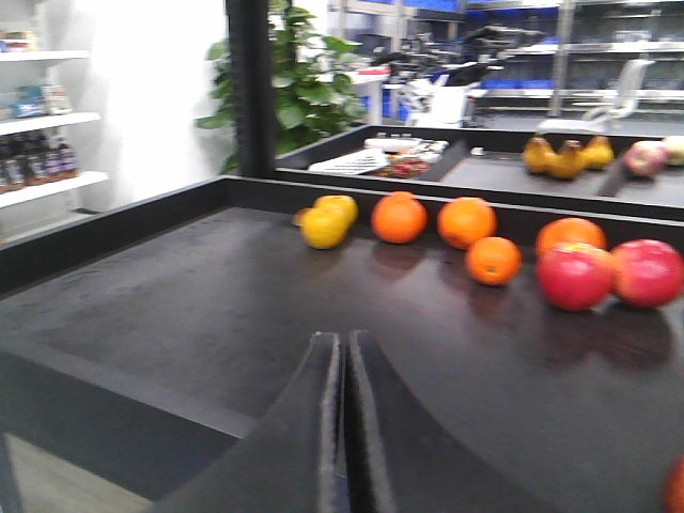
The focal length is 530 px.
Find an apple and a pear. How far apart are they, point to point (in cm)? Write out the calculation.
Apple: pixel (649, 266), depth ≈ 69.1 cm
Pear: pixel (538, 154), depth ≈ 142.9 cm
Gap in the image plane ≈ 29.8 cm
Depth gap = 142.9 − 69.1 = 73.8 cm
Total distance = √(gap in the image plane² + depth gap²) = √(29.8² + 73.8²) = 79.6 cm
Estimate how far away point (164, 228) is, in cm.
108.3
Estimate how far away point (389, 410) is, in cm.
8.4
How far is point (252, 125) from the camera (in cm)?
121.6
